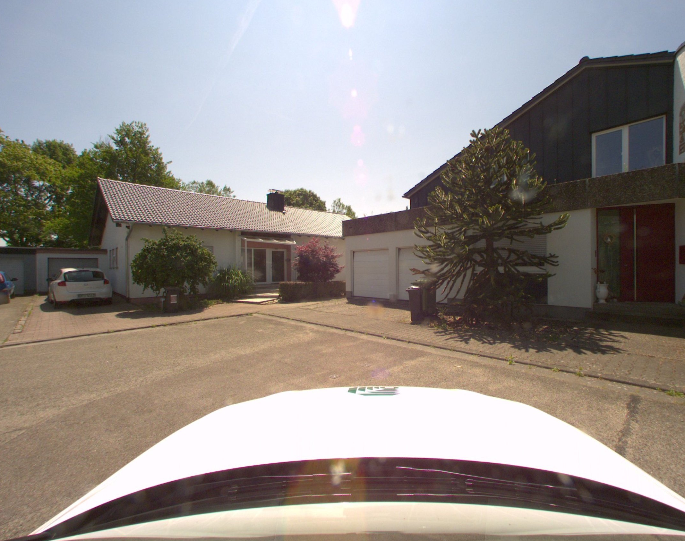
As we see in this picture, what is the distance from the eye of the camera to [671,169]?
620 cm

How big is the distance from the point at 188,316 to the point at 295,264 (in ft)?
22.3

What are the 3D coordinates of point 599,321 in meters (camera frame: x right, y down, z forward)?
(6.15, 1.22, 6.95)

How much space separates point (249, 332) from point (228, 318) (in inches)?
124

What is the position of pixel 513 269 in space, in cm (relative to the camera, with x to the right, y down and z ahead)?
(517, -3, 897)

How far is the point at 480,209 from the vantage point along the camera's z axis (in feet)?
28.0

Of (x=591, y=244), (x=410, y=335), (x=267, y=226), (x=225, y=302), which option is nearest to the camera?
(x=410, y=335)

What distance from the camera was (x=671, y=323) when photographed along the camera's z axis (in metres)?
6.18

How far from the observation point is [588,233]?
24.6ft

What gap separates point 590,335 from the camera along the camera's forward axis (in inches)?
229

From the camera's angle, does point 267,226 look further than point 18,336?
Yes

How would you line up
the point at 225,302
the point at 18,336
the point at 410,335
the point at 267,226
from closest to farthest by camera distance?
the point at 410,335 < the point at 18,336 < the point at 225,302 < the point at 267,226

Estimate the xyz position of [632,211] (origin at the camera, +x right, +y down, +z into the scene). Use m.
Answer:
(7.58, -1.52, 7.49)

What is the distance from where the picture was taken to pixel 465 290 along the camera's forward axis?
820 centimetres

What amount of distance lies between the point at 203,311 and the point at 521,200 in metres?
11.2

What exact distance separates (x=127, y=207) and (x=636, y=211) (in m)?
19.1

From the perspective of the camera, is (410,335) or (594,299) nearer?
(410,335)

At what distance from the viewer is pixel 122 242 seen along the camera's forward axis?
16.2 metres

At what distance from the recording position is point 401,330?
24.0ft

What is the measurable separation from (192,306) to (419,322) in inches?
352

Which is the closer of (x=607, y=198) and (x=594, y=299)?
(x=607, y=198)

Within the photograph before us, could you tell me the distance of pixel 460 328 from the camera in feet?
23.7

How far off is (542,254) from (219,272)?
13.7m
